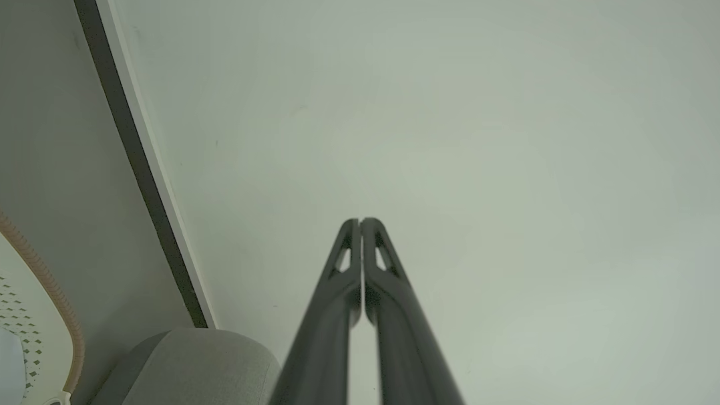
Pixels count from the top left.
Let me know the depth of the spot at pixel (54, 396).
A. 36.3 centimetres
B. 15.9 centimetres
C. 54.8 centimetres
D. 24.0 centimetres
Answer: A
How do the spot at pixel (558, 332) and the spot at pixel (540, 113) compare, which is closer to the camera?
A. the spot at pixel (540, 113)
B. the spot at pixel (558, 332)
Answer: A
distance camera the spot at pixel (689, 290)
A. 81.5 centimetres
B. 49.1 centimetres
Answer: A
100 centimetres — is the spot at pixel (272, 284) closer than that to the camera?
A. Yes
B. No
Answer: A
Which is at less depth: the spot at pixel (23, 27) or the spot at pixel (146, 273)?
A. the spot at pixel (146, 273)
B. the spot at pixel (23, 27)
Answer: B
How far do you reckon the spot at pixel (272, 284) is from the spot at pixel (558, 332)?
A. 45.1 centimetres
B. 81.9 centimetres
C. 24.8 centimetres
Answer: B
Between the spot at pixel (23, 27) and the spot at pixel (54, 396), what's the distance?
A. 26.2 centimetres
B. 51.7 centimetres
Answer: B
